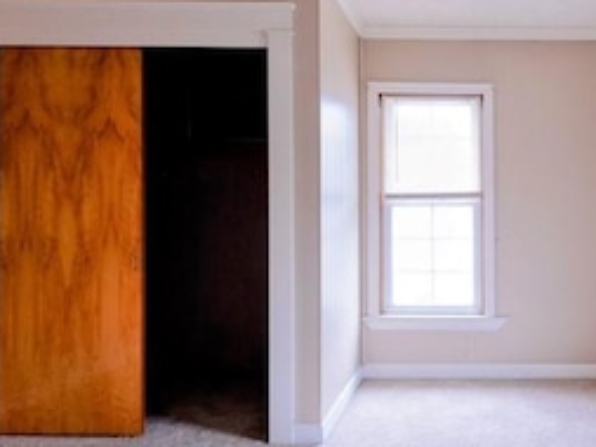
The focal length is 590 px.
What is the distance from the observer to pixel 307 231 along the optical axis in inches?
118

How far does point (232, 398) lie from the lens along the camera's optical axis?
379 centimetres

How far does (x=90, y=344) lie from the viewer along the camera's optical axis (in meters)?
3.20

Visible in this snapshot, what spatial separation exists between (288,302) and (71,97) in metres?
1.51

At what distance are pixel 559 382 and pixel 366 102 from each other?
235 cm

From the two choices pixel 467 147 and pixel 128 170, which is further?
pixel 467 147

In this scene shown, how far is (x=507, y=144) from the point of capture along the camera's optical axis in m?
3.97

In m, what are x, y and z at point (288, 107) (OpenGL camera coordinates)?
(-0.01, 0.56, -3.02)

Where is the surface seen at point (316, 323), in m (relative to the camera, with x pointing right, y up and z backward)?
(0.12, -0.51, -2.96)

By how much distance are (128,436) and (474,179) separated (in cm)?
268

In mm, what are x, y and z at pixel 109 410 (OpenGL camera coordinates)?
(-923, -976, -3176)

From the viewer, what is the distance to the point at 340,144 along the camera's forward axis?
348 centimetres

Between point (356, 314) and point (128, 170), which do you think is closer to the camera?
point (128, 170)

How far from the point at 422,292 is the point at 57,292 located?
2.27 meters

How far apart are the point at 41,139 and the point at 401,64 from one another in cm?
225

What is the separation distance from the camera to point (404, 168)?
416 cm

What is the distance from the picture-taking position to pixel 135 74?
322 cm

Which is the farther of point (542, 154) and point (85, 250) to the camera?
point (542, 154)

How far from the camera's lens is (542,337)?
3842 mm

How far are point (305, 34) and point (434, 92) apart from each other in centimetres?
136

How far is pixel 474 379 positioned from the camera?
389 centimetres
